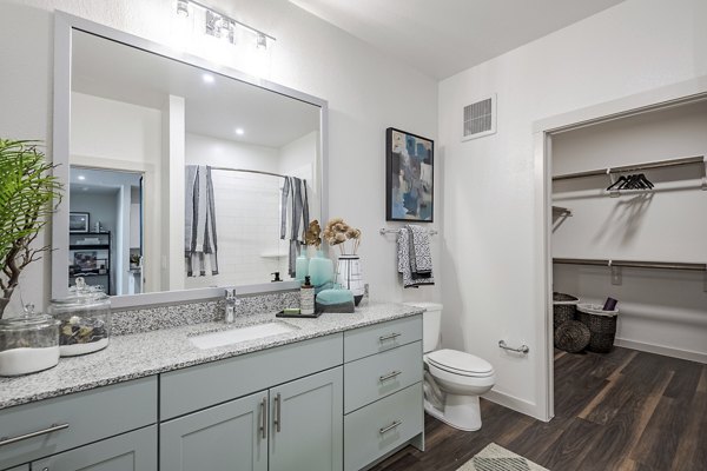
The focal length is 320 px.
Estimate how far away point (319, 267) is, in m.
1.946
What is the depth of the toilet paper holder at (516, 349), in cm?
241.6
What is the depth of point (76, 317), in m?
1.186
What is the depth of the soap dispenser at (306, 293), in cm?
175.3
